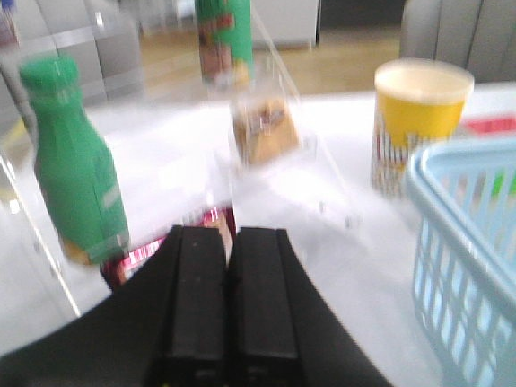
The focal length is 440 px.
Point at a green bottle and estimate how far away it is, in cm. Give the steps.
Position in the image: (76, 176)
Opposite edges: (38, 59), (105, 259)
Span in the image = sqrt((105 - 38)^2 + (259 - 59)^2) = 211 px
True span ≈ 18.7 cm
Depth = focal length * true span / span in the image = 440 * 18.7 / 211 = 39.0 cm
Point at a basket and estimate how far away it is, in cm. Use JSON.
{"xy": [459, 180], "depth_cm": 43.4}
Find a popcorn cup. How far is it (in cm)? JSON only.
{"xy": [423, 93], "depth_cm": 55.6}
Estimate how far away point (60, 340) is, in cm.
6.8
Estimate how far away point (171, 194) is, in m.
0.685
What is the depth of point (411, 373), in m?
0.427
